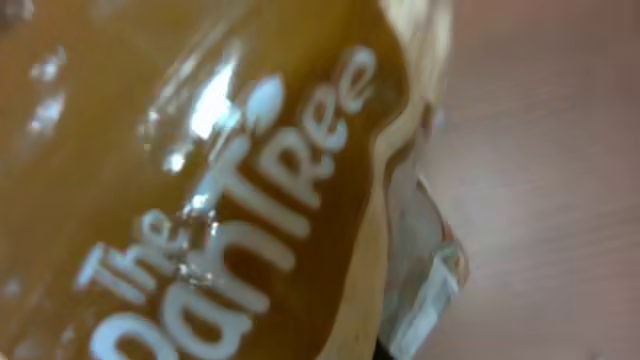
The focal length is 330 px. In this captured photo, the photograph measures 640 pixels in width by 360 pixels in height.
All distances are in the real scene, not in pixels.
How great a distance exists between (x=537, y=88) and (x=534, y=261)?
154 millimetres

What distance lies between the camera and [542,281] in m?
0.258

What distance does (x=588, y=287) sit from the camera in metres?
0.248

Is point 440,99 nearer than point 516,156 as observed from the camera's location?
No

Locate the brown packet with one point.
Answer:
[200, 150]

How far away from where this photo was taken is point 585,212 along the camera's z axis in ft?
0.852

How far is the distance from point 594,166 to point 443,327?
0.182 m

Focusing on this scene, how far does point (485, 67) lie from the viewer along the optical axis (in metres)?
0.311

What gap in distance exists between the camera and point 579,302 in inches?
9.75

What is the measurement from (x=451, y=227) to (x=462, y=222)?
0.011 m

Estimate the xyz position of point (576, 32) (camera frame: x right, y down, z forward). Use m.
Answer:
(0.233, -0.135, 0.293)

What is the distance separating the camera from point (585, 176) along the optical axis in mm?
265

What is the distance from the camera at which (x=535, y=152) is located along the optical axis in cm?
28.1

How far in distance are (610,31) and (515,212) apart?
0.600 feet

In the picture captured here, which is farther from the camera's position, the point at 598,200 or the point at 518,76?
the point at 518,76

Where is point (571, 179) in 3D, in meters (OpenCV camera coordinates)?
(0.209, -0.001, 0.268)

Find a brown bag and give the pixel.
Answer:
(200, 180)

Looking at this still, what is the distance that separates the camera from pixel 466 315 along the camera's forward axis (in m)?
0.268
